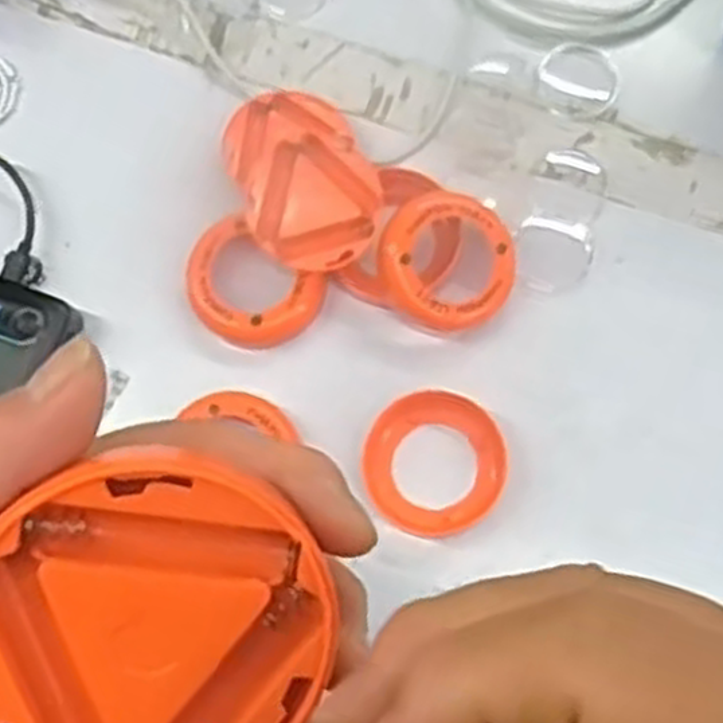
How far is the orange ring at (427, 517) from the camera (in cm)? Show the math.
Endpoints: (433, 389), (433, 539)
True size ≈ 7.1 cm
Size in pixels = 539 - 389 = 150 px
Focal length ≈ 1020 px
Distance from the camera = focal length * true size / size in pixels = 1020 * 7.1 / 150 = 48.3 cm
